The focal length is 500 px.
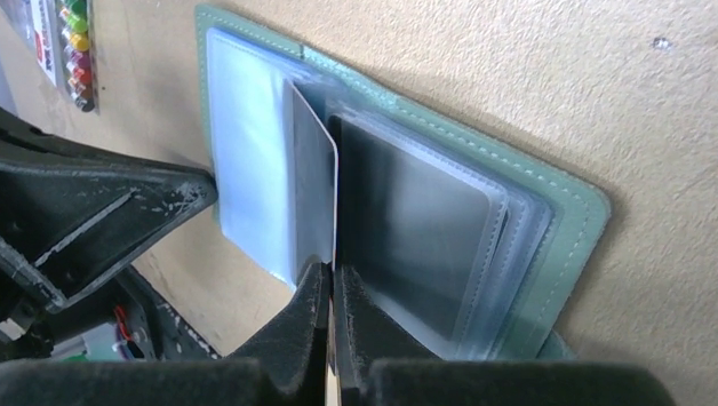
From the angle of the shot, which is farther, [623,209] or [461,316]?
[461,316]

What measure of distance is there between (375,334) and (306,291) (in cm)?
3.0

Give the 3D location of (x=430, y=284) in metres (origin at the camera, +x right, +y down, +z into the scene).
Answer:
(0.021, 0.024, 0.147)

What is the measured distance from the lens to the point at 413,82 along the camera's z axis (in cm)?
13.3

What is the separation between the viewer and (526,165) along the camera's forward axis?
0.379ft

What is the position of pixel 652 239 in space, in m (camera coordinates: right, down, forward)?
(0.059, 0.008, 0.103)

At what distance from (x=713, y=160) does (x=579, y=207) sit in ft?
0.09

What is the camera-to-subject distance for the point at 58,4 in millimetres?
284

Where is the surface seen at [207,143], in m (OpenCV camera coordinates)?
(-0.071, -0.028, 0.230)

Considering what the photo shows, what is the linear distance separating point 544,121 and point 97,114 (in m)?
0.32

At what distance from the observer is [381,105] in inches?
5.58

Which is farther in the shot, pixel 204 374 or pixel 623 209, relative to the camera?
pixel 623 209

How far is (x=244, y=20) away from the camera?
0.581 ft

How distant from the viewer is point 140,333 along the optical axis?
413 mm

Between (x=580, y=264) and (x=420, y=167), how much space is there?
4.6 cm

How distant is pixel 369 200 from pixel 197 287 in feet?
0.64

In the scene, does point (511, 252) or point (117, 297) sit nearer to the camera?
point (511, 252)

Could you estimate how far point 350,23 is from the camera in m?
0.14

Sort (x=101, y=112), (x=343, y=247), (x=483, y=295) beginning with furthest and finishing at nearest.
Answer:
1. (x=101, y=112)
2. (x=343, y=247)
3. (x=483, y=295)

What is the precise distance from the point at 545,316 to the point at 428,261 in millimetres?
36

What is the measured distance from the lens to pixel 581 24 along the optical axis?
99 mm

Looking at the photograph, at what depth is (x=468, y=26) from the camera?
117mm

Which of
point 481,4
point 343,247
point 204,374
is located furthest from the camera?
point 343,247
